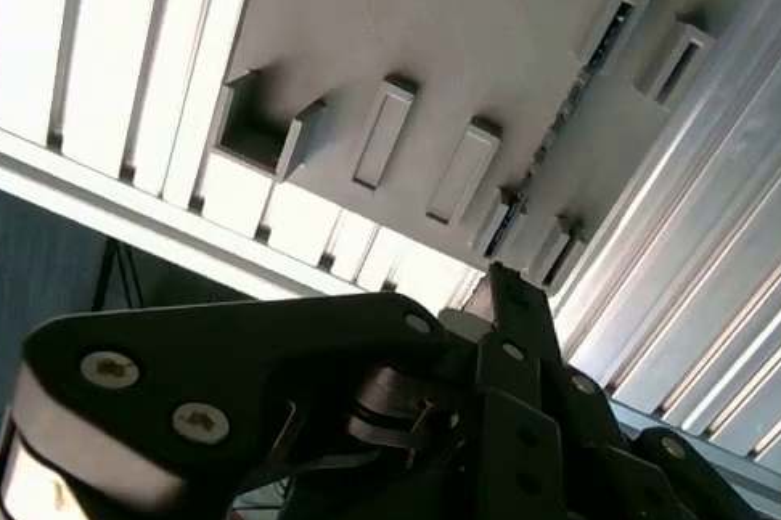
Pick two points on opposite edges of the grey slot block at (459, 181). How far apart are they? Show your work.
True size ≈ 5.7 cm
Edge pixels: (439, 222), (488, 124)
Apparent size = √((488 - 439)² + (222 - 124)²) = 110 px
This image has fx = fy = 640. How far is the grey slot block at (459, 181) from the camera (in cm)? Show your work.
Distance = focal length · true size / apparent size = 640 · 5.7 / 110 = 33.2 cm
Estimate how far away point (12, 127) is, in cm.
34.4
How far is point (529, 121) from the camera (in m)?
0.325
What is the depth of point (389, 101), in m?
0.314
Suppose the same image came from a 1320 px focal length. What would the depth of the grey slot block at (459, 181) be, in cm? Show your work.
Distance = focal length · true size / apparent size = 1320 · 5.7 / 110 = 68.4 cm
